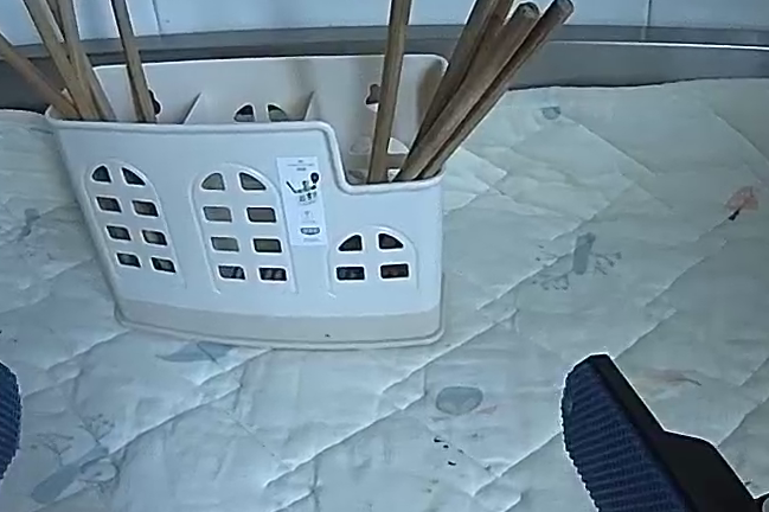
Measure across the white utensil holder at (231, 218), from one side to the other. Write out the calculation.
Real size ≈ 15.5 cm
Edges: (242, 60), (249, 344)
Size in the image = sqrt((249 - 242)^2 + (344 - 60)^2) = 284 px
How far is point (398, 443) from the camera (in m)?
0.328
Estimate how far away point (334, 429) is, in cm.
34.1
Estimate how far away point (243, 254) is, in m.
0.364
